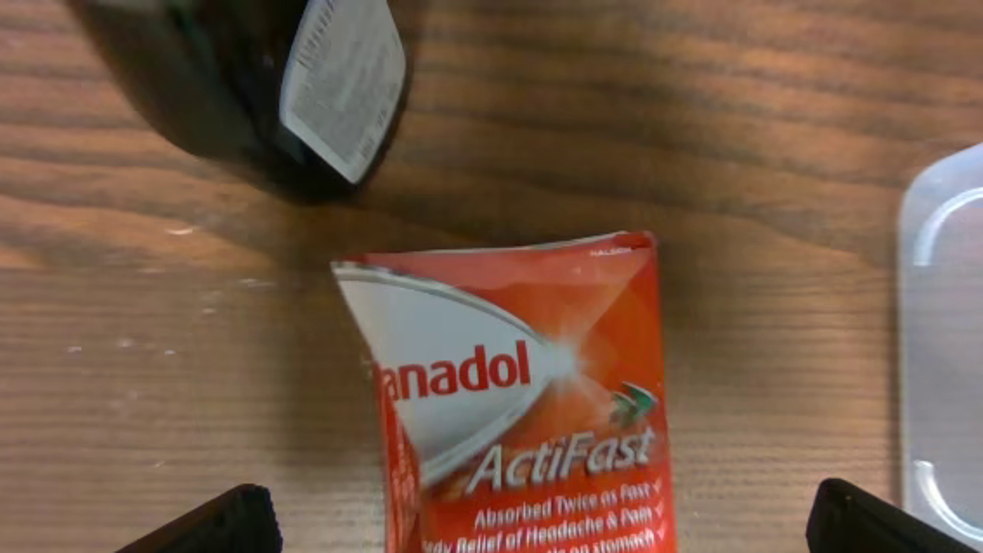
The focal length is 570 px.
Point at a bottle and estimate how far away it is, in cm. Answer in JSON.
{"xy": [260, 78], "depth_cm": 8.5}
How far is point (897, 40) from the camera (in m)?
0.158
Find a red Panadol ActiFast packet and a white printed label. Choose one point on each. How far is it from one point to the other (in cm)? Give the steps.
Red Panadol ActiFast packet: pixel (512, 331), depth ≈ 11.4 cm
White printed label: pixel (345, 66), depth ≈ 10.4 cm
Difference across the image ≈ 5.8 cm
Depth difference = 11.4 - 10.4 = 1.0 cm
Distance = √(difference across the image² + depth difference²) = √(5.8² + 1.0²) = 5.9 cm
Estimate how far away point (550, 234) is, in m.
0.152
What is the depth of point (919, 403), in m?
0.158
